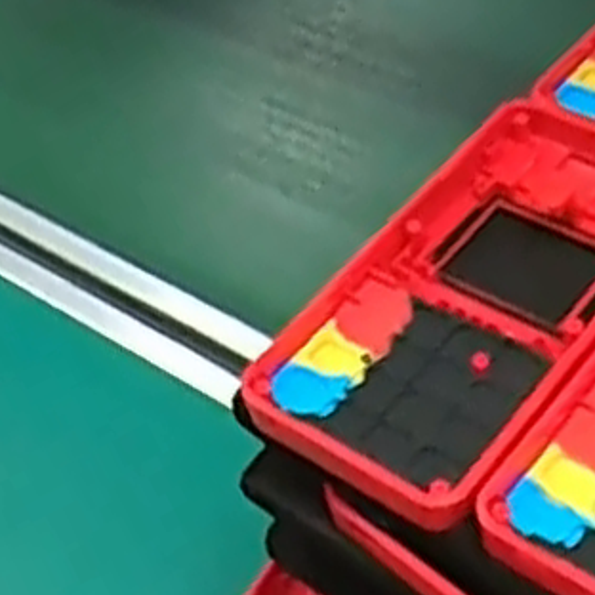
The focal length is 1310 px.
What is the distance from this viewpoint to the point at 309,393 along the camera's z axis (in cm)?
31.0

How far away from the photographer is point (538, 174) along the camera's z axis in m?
0.359

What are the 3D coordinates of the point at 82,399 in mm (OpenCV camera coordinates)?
(-97, 46, 592)

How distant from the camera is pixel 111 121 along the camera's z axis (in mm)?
1217

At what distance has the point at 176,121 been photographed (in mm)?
1235

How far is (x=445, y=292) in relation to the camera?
1.090 ft

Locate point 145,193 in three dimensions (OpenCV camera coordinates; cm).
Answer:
(-15.0, -10.3, 128.8)

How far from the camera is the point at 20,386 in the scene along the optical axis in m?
0.587

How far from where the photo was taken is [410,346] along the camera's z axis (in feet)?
1.039

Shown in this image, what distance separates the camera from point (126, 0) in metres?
1.114

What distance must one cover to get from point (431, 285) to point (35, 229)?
36.6 cm

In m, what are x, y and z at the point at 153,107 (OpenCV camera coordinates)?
(-0.134, -0.177, 1.213)

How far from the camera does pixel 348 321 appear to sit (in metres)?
0.328
